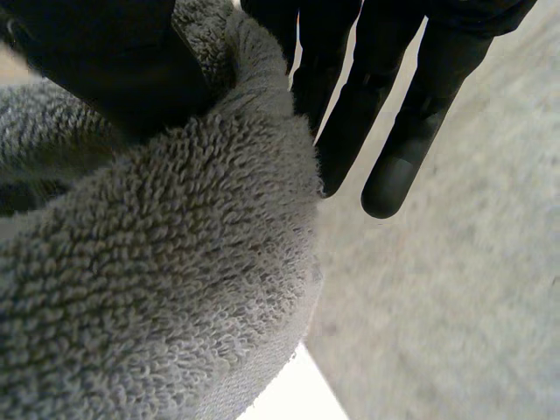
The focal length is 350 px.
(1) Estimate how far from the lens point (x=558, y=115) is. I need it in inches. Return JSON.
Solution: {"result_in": 23.0}
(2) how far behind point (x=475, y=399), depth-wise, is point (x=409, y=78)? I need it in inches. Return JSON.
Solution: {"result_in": 4.1}
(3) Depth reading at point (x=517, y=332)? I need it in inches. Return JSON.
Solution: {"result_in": 22.6}
